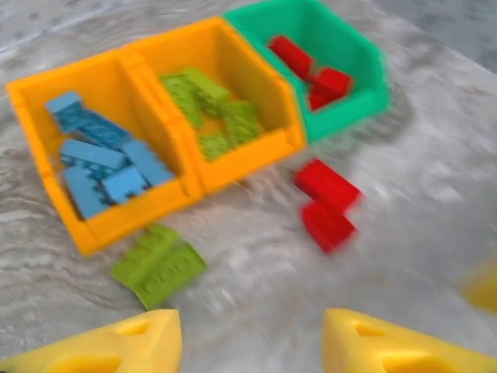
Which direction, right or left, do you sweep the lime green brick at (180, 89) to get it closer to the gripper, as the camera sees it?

right

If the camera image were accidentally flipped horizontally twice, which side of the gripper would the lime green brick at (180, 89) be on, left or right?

left

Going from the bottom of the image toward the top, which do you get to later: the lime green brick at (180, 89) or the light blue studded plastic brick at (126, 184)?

the lime green brick

